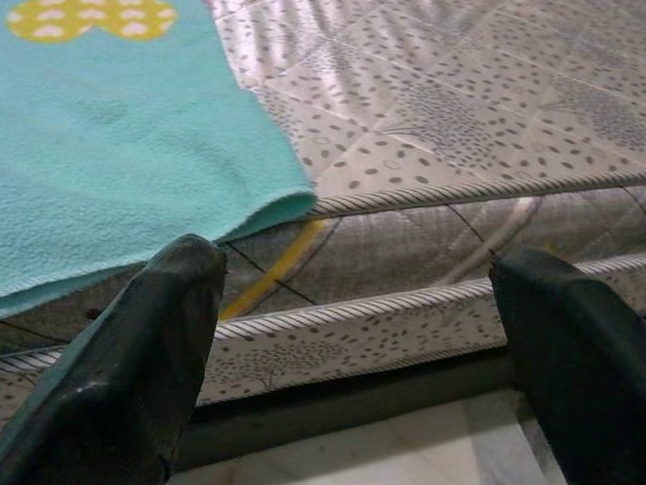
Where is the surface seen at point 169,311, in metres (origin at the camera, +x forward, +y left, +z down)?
(0.068, 0.025, 0.011)

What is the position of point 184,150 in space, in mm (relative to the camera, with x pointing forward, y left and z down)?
(254, 85, -56)

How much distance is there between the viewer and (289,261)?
0.246 meters

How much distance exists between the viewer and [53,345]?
0.782 feet

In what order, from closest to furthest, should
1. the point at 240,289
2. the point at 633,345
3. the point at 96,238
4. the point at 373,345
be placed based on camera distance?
the point at 633,345 < the point at 96,238 < the point at 240,289 < the point at 373,345

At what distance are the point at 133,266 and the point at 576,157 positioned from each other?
0.320m

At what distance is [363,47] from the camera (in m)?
0.379

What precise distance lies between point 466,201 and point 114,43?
0.294 metres

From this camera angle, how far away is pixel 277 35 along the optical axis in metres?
0.376

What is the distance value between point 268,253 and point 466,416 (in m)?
0.537

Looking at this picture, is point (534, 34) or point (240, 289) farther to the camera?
point (534, 34)

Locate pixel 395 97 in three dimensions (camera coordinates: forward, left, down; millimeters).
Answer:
(333, -59, -117)

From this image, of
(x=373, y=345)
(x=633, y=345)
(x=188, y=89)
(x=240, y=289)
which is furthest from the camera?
(x=373, y=345)

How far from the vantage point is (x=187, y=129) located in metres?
0.267

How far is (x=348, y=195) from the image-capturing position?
0.849 feet

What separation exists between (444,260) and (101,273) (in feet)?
0.686

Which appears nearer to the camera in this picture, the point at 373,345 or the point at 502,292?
the point at 502,292

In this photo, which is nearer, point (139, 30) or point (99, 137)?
point (99, 137)

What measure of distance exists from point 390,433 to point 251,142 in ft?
1.667

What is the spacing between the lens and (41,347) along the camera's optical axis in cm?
23.6

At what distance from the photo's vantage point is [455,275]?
29.5 centimetres

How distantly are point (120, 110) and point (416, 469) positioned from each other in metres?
0.574

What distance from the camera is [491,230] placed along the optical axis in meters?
0.283
